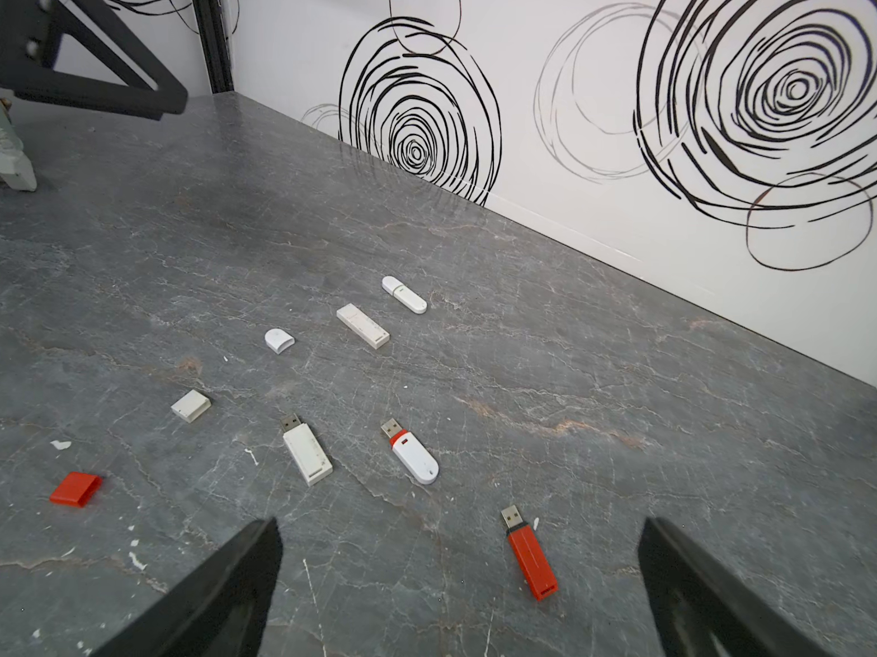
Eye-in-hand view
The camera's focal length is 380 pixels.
In a top-bottom mirrored copy of this photo, which side shows the red cap @ (76, 489), left or right?
left
Which side edge of the image, left or right, would the red cap @ (76, 489) reach if pushed sideways along the longest route out?
right
